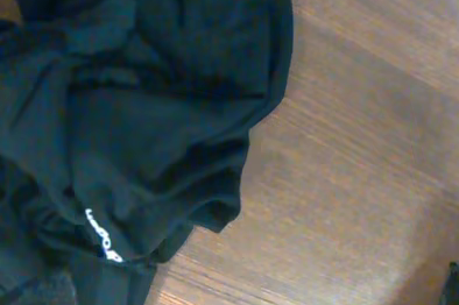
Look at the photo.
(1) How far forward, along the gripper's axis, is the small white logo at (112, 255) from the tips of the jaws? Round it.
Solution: 14 cm
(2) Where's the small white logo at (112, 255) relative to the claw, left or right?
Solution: left
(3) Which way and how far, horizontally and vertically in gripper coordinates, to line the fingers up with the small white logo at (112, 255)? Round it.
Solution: 11 cm to the left, 12 cm down
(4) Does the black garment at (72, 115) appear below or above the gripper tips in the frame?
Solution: above
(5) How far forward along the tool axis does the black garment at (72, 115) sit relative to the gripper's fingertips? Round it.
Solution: 15 cm
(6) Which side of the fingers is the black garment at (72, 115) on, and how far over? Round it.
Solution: 12 cm to the left
